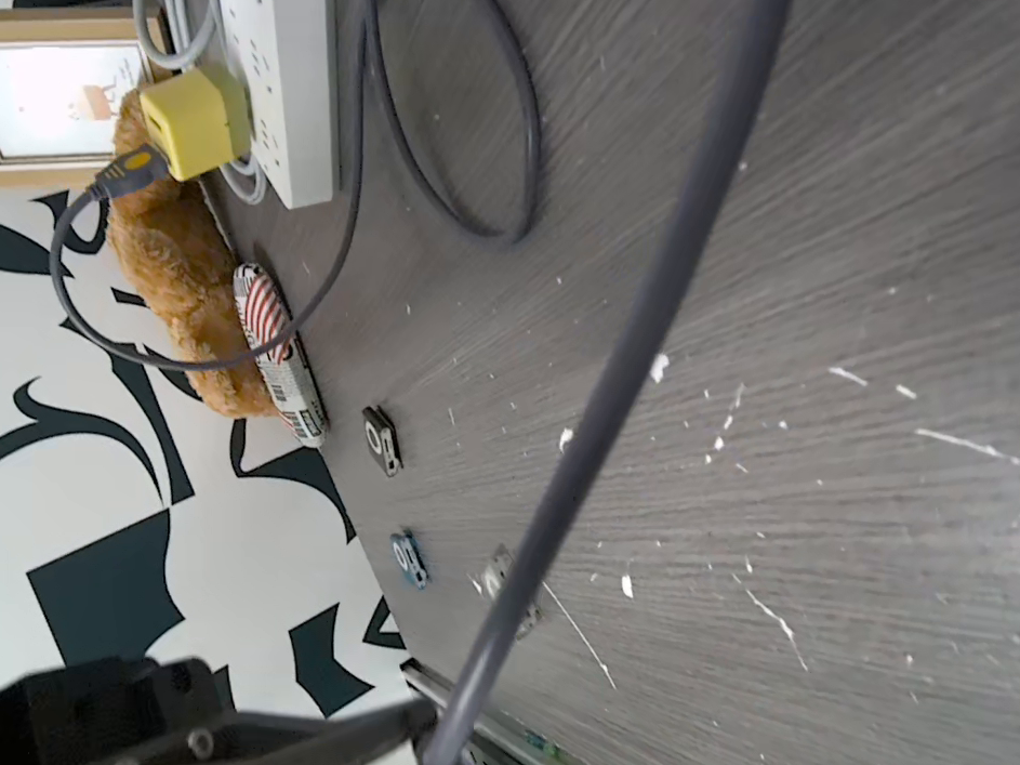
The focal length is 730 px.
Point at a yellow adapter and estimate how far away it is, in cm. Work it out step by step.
Location: (195, 110)
Edges: (154, 141), (247, 97)
Size in pixels = √((247 − 154)² + (141 − 97)²) = 103 px
Actual size ≈ 5.0 cm
Distance = focal length × actual size ÷ size in pixels = 730 × 5.0 ÷ 103 = 35.4 cm
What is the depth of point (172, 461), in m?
0.76
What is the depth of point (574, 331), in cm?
25.5
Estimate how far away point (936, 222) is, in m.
0.13
